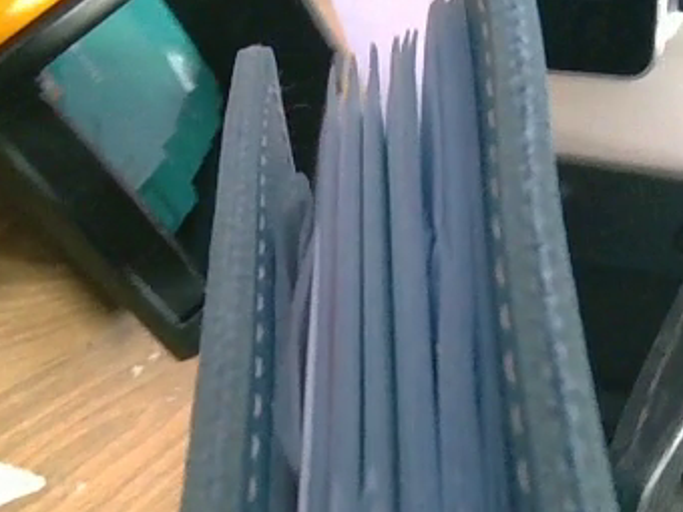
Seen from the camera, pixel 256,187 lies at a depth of eight centimetres.
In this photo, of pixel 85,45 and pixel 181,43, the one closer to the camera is pixel 85,45.
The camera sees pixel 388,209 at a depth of seven centimetres.
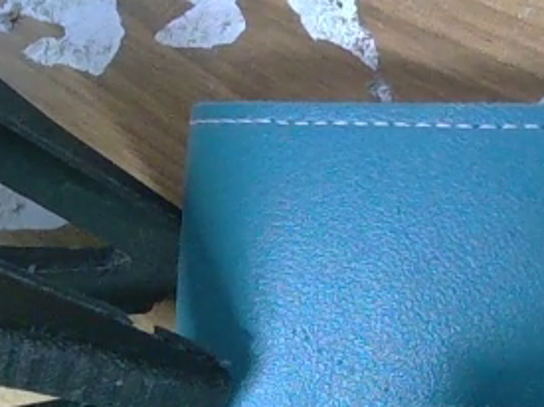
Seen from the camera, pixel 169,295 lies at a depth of fourteen centimetres.
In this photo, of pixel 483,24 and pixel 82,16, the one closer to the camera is pixel 483,24.
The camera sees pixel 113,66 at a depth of fifteen centimetres.
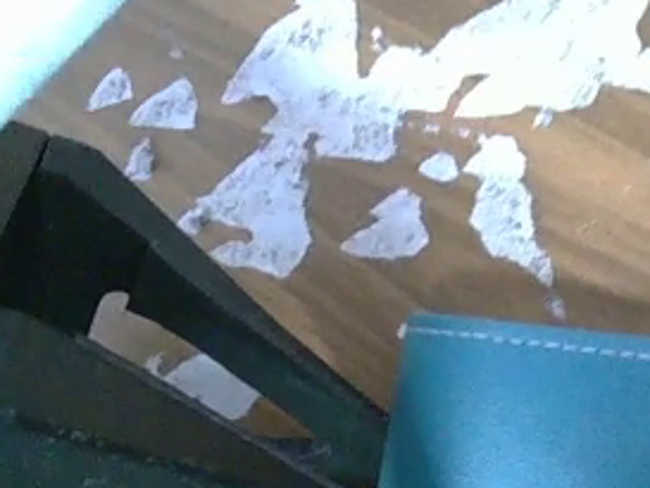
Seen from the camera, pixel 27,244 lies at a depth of fifteen centimetres.
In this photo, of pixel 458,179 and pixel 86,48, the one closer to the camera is pixel 458,179.
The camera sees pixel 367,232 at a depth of nineteen centimetres.
